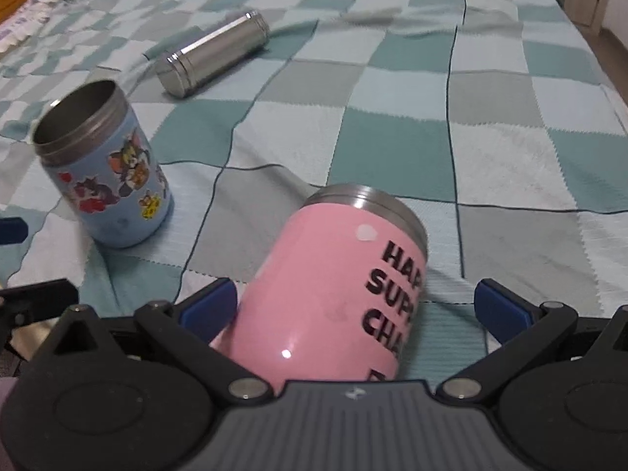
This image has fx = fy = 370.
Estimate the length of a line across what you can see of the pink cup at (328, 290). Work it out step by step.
True span ≈ 7.5 cm
Opposite edges: (267, 257), (409, 334)
Apparent span = √((409 − 267)² + (334 − 257)²) = 162 px
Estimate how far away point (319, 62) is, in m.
0.423
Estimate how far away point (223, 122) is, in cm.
34.1
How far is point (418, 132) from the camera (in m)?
0.326
